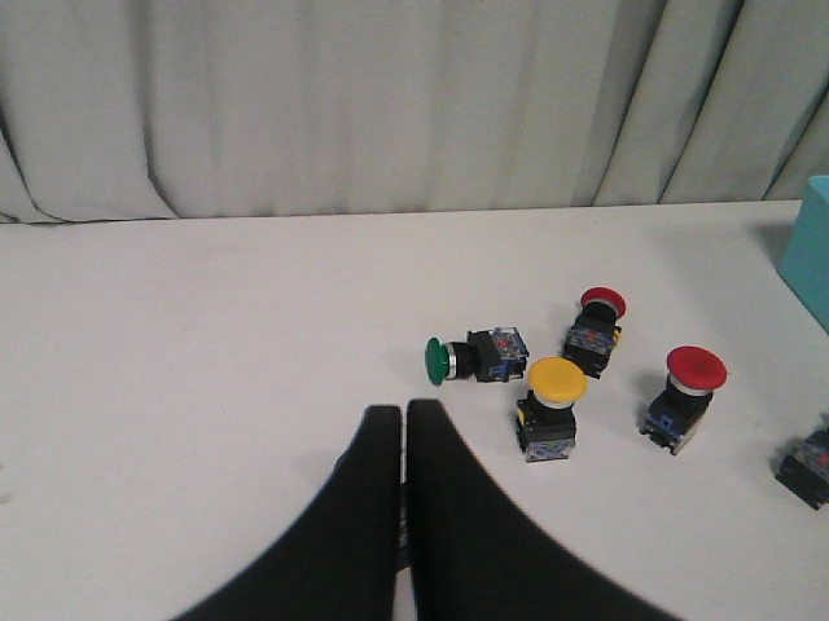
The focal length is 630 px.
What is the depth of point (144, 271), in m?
0.605
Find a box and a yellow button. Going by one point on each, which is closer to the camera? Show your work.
Box: pixel (805, 268), depth ≈ 59.2 cm
Yellow button: pixel (557, 381), depth ≈ 42.0 cm
Comparison: 42.0 < 59.2
Closer to the camera: yellow button
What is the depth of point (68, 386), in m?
0.498
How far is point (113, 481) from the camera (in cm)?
43.7
